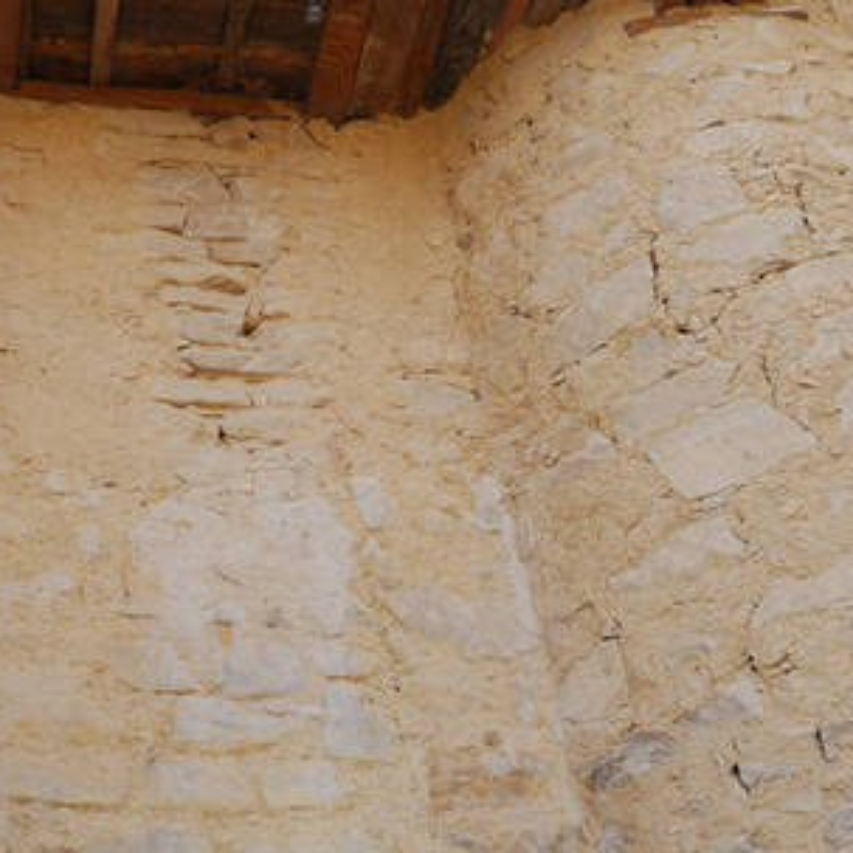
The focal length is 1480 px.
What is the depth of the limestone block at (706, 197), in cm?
478.9
